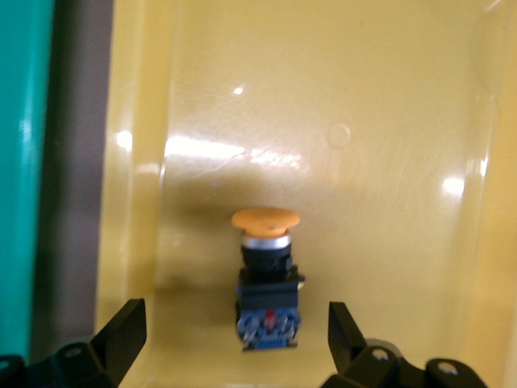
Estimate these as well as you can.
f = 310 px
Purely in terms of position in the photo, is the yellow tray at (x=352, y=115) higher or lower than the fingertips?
The yellow tray at (x=352, y=115) is higher in the photo.
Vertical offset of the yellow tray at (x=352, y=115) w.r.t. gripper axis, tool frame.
Jog 0.107 m up.
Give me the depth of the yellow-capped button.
Around 0.179 m.
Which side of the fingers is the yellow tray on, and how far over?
I'd say 0.072 m to the right.
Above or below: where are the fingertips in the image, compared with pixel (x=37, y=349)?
In the image, the fingertips are above pixel (x=37, y=349).
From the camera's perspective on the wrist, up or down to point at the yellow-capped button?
That's a move up.
